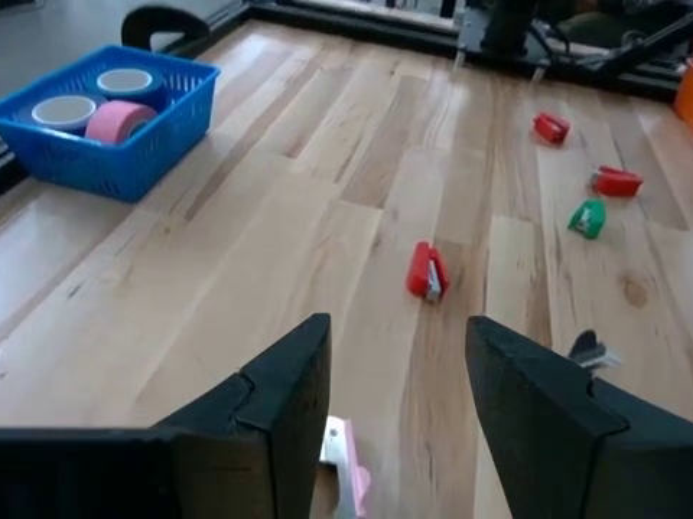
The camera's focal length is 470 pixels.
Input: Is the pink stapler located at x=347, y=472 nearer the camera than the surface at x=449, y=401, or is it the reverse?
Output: The pink stapler located at x=347, y=472.
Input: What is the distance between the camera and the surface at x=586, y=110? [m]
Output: 0.596 m.
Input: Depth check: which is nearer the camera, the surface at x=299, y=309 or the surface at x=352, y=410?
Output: The surface at x=352, y=410.
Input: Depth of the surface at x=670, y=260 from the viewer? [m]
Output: 0.383 m.
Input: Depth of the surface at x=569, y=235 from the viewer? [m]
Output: 0.395 m.
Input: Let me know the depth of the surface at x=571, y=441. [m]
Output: 0.063 m.
